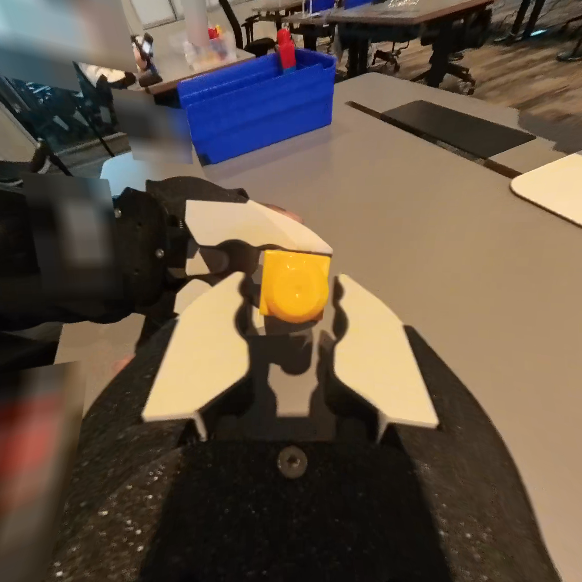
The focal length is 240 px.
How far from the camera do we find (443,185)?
332mm

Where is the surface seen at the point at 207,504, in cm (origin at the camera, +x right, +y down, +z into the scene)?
(-1.5, 3.7, 4.3)

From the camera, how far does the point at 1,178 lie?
0.410 m

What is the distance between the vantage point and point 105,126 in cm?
299.5

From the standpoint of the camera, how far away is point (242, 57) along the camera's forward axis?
4.777 ft

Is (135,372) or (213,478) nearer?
(213,478)

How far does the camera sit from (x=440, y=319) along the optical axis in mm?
218

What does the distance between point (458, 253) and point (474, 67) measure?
13.463ft

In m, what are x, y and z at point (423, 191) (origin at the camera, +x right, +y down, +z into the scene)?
(0.179, -0.134, 0.331)

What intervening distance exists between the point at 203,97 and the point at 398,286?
0.628 meters

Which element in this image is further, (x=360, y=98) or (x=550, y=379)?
(x=360, y=98)

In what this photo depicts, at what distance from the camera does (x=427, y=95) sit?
0.524 meters

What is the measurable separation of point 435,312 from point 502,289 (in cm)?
6.7

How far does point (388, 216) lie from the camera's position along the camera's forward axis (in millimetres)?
312

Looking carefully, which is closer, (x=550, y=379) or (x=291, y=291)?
(x=291, y=291)

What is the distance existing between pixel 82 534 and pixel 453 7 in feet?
8.929

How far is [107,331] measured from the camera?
0.887ft

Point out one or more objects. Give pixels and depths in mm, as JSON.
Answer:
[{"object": "yellow block", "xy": [294, 288], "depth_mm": 103}, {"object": "blue bin", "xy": [261, 104], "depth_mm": 439}, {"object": "white plate", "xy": [551, 192], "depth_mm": 285}, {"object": "grey table", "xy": [425, 252], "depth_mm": 267}, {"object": "red block", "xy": [285, 47], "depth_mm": 516}, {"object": "black mat", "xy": [456, 129], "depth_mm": 417}]
